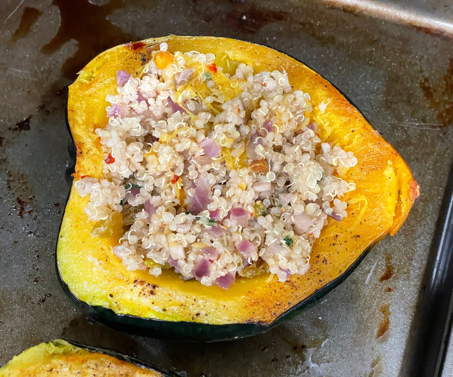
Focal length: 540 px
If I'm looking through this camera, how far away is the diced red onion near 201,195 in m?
0.205

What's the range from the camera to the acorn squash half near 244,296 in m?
0.203

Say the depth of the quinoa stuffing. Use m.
0.208

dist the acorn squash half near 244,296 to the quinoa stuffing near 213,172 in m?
0.049

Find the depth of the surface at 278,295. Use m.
0.203

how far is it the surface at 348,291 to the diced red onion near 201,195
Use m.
0.101

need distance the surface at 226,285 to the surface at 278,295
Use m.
0.020

